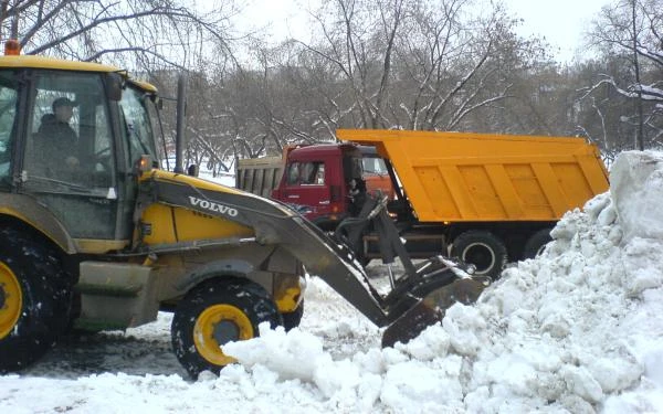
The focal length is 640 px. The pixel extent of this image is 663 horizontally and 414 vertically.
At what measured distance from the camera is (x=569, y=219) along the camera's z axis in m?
5.93

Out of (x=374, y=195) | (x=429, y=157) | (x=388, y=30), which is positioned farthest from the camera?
(x=388, y=30)

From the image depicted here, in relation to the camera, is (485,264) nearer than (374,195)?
No

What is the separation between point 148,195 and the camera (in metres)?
5.55

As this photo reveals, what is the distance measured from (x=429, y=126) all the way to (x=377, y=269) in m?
12.3

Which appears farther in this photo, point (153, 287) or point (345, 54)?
point (345, 54)

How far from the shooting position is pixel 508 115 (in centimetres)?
2692

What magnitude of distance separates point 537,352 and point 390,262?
2.50m

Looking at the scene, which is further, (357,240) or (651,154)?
(357,240)

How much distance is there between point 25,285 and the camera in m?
5.16

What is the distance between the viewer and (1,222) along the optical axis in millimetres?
5418

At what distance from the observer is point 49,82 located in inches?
210

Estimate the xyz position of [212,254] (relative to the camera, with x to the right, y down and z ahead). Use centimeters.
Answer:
(-104, 42, 565)

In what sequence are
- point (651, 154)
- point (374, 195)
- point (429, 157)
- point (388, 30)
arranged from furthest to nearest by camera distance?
point (388, 30) > point (429, 157) > point (374, 195) > point (651, 154)

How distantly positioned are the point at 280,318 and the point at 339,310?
2.89m

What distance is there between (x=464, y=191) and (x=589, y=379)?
7.10m

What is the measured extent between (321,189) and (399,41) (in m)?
11.8

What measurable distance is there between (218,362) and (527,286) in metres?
2.50

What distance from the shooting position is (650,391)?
3.58 m

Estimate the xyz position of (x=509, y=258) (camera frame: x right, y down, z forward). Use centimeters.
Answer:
(306, 89, 1106)

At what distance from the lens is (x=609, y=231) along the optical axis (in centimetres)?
513

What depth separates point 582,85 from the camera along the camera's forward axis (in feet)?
141

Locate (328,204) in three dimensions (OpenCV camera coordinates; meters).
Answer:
(-0.05, -0.04, 11.48)
